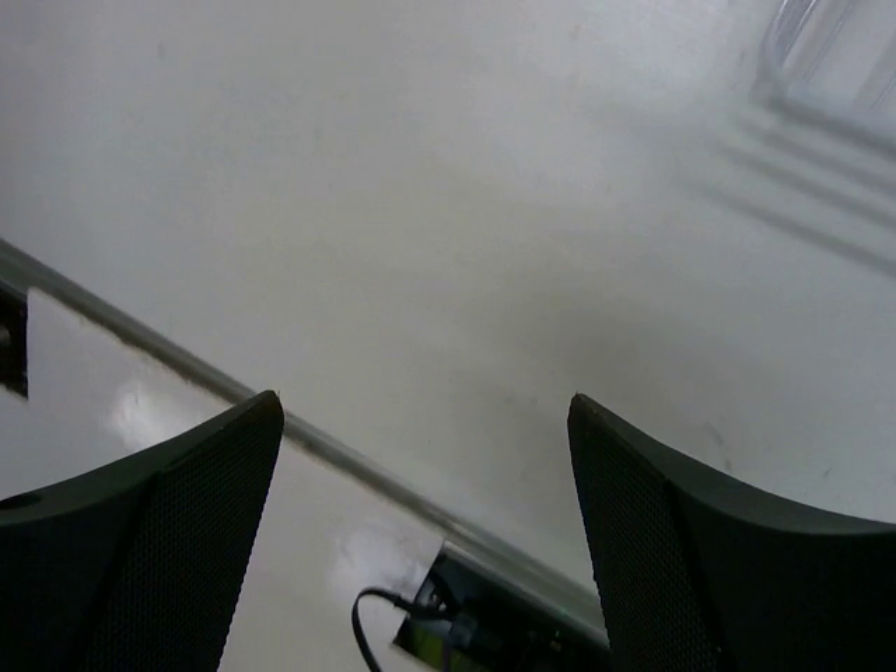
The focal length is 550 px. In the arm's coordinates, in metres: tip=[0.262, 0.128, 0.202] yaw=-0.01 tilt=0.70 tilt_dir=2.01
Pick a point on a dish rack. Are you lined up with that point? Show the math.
Dish rack: at (829, 49)
Spot straight below the gripper: (548, 295)
Offset right in the image ≈ 0.119 m
Offset up in the image ≈ 0.118 m
Image right, in the arm's axes = (cos(yaw), sin(yaw)) = (cos(-0.01), sin(-0.01)) = (1.000, -0.010)
Image up, in the arm's axes = (-sin(yaw), cos(yaw)) = (0.010, 1.000)
Move = offset right * image right + offset up * image up = 0.119 * (1.000, -0.010) + 0.118 * (0.010, 1.000) = (0.120, 0.117) m
New position = tip + move = (0.262, 0.128) + (0.120, 0.117) = (0.382, 0.245) m
Length of the move = sqrt(0.120^2 + 0.117^2) = 0.168 m
Lined up (within 0.02 m)? 0.168 >= 0.02, so no
